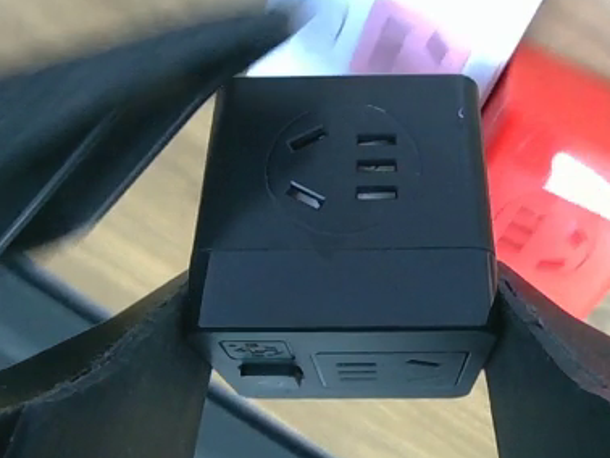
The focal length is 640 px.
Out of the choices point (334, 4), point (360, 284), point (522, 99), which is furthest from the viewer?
point (334, 4)

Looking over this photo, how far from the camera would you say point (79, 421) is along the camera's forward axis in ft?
0.283

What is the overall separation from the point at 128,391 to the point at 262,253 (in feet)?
0.117

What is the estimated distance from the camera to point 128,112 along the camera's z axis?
12.1cm

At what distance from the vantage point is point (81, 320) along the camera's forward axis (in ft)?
1.279

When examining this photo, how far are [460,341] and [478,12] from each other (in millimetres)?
111

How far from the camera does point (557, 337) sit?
0.303 ft

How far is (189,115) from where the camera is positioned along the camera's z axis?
137 millimetres

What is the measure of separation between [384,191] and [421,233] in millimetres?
12

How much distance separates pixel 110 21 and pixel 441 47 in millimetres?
143

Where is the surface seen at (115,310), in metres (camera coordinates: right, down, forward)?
(-0.106, 0.045, 0.375)

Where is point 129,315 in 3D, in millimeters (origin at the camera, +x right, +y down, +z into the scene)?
(-30, 15, 116)

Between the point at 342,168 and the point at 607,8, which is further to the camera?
the point at 607,8

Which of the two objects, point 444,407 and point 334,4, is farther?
point 444,407

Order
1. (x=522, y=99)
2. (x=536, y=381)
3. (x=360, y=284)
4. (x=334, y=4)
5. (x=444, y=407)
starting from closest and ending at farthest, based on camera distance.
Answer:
(x=536, y=381)
(x=360, y=284)
(x=522, y=99)
(x=334, y=4)
(x=444, y=407)

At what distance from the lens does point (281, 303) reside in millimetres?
120

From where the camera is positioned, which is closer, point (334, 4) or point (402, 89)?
point (402, 89)

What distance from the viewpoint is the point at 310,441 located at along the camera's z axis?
390 millimetres

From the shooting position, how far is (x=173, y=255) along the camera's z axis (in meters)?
0.334

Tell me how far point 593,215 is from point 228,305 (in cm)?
11.5

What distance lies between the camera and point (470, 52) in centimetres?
19.2

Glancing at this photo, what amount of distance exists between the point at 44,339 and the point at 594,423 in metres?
0.396

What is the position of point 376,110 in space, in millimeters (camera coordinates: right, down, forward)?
(15, -25, 132)
